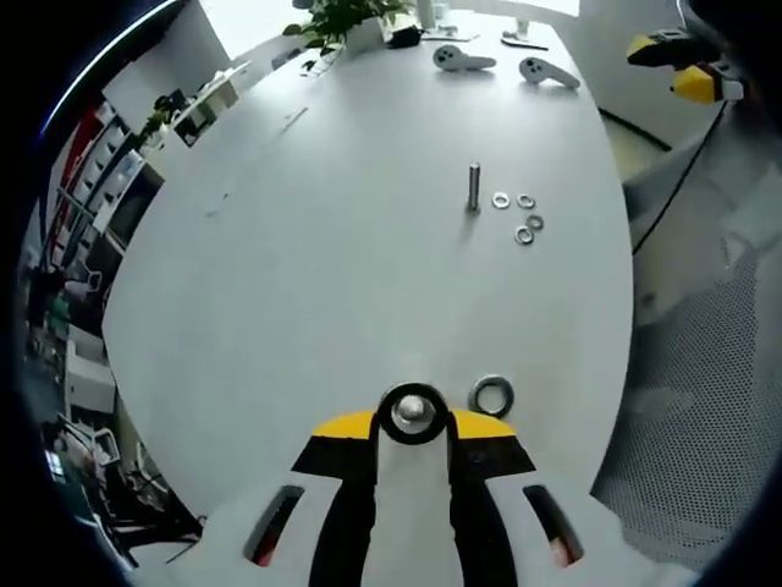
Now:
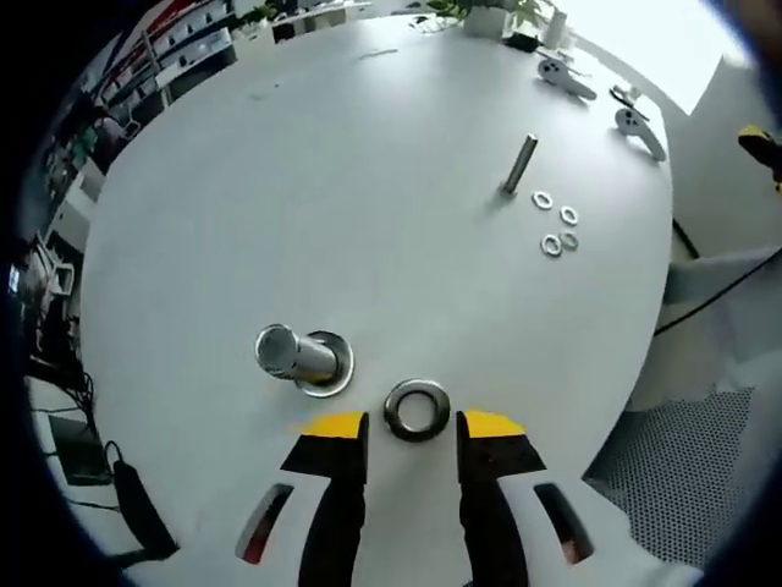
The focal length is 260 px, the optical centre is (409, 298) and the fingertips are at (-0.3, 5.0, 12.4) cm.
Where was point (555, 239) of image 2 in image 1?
[524, 228]
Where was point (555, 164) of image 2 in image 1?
[495, 159]
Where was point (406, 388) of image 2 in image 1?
[480, 383]
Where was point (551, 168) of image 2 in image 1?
[495, 167]
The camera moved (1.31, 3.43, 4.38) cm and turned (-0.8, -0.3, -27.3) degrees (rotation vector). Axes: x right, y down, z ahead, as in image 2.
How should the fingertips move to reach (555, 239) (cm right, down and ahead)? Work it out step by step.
Match in image 1: (524, 228)
Lens distortion: too large to triangulate
Estimated depth ≈ 17.6 cm
Right of the camera ≈ 11.4 cm
Down from the camera ≈ -4.7 cm
Offset = (right, down, depth) - fingertips = (11.4, -4.7, 17.6) - (-0.3, 5.0, 12.4) = (11.7, -9.7, 5.2) cm
Would the fingertips close on that exact spot? no
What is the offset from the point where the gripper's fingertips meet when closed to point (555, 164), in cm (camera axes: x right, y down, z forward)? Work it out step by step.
Match in image 1: (495, 159)
Lens distortion: too large to triangulate
Estimated depth ≈ 21.1 cm
Right of the camera ≈ 15.1 cm
Down from the camera ≈ -13.9 cm
Offset = (right, down, depth) - fingertips = (15.1, -13.9, 21.1) - (-0.3, 5.0, 12.4) = (15.4, -18.9, 8.7) cm
Would the fingertips close on that exact spot? no
